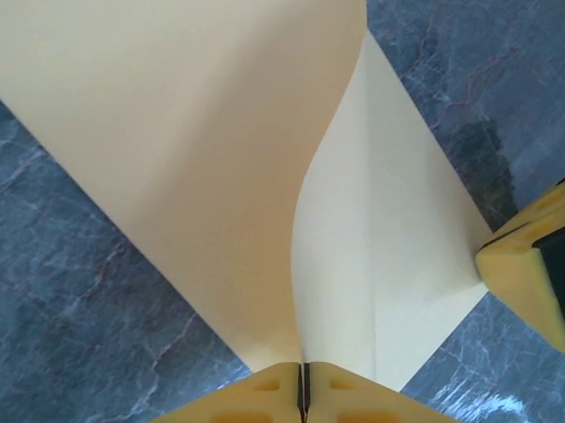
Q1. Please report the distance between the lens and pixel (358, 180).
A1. Approx. 13.2 centimeters.

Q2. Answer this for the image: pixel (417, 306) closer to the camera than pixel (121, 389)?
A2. No.

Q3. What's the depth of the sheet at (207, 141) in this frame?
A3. Approx. 11.6 centimeters.

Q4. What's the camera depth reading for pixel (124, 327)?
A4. Approx. 11.0 centimeters.

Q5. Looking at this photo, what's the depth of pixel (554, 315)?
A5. Approx. 11.4 centimeters.

